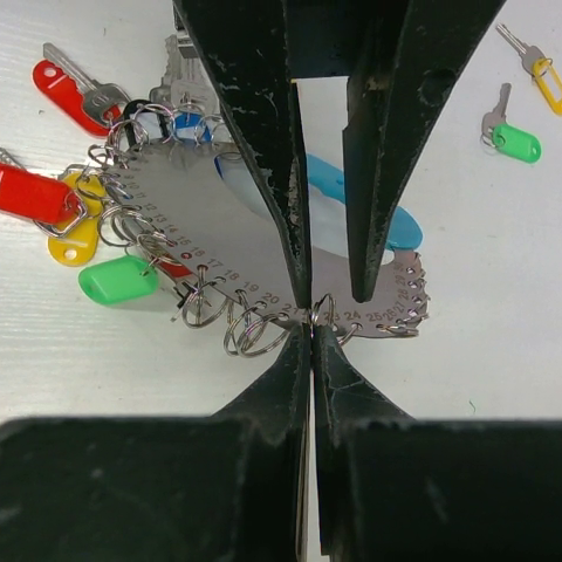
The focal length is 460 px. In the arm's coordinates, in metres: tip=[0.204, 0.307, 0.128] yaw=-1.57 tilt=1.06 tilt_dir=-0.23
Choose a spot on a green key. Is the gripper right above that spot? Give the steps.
Green key: pixel (121, 280)
Where the gripper would land: (237, 335)
Gap right in the image ≈ -0.061 m
Gap up in the image ≈ 0.027 m
Image right, in the arm's axes = (cos(yaw), sin(yaw)) = (cos(-1.57), sin(-1.57)) = (0.001, -1.000)
Image up, in the arm's axes = (-sin(yaw), cos(yaw)) = (1.000, 0.001)
Move = gap right × image right + gap up × image up = -0.061 × (0.001, -1.000) + 0.027 × (1.000, 0.001) = (0.027, 0.061) m
Goal = tip + move = (0.204, 0.307) + (0.027, 0.061) = (0.231, 0.368) m
Length of the move = √(0.027² + 0.061²) = 0.067 m
Lined up (within 0.02 m)? 0.067 ≥ 0.02, so no
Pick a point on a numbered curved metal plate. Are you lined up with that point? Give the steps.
Numbered curved metal plate: pixel (172, 180)
Where the gripper would land: (237, 335)
Gap right in the image ≈ -0.039 m
Gap up in the image ≈ 0.079 m
Image right, in the arm's axes = (cos(yaw), sin(yaw)) = (cos(-1.57), sin(-1.57)) = (0.001, -1.000)
Image up, in the arm's axes = (-sin(yaw), cos(yaw)) = (1.000, 0.001)
Move = gap right × image right + gap up × image up = -0.039 × (0.001, -1.000) + 0.079 × (1.000, 0.001) = (0.079, 0.039) m
Goal = tip + move = (0.204, 0.307) + (0.079, 0.039) = (0.283, 0.346) m
Length of the move = √(0.079² + 0.039²) = 0.088 m
Lined up (within 0.02 m)? 0.088 ≥ 0.02, so no
